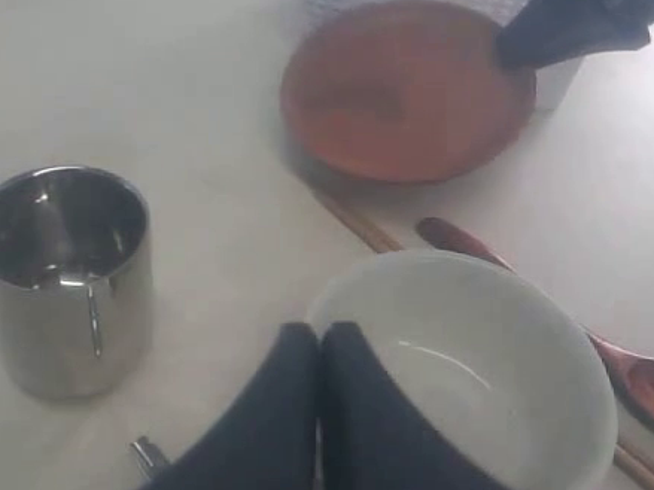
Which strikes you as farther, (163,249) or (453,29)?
(453,29)

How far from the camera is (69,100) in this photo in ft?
1.532

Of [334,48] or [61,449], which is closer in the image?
[61,449]

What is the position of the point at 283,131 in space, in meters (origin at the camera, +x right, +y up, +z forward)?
(-0.028, 0.074, 0.475)

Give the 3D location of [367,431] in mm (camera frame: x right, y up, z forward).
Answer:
(4, -20, 81)

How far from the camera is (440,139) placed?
435 mm

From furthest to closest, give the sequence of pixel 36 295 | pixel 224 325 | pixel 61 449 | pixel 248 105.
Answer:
pixel 248 105 > pixel 224 325 > pixel 61 449 > pixel 36 295

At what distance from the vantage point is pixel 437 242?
415 mm

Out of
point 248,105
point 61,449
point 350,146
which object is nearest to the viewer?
point 61,449

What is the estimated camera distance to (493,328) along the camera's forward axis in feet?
1.161

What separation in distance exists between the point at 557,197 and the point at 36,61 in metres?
0.356

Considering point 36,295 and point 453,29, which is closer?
point 36,295

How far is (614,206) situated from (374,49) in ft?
0.594

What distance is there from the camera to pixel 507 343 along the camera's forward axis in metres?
0.351

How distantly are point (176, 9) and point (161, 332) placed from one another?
1.008 ft

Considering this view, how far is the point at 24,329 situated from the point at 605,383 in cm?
23.1

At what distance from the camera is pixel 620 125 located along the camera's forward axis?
529 millimetres

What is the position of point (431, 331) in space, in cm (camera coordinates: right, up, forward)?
(5.1, -4.2, 36.1)

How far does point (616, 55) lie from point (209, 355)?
17.14 inches

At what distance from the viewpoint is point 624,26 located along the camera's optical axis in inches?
14.83

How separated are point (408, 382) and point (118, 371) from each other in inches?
5.14

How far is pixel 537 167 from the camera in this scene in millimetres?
482

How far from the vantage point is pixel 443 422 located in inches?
13.20
